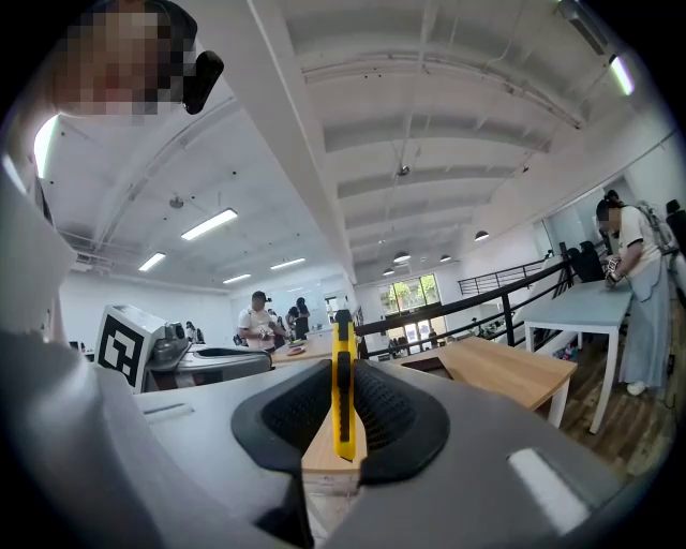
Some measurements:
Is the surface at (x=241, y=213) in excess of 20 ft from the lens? Nope.
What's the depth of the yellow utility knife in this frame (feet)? The depth is 0.3 ft.
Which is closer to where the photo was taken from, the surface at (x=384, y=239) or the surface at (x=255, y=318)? Pretty sure it's the surface at (x=255, y=318).
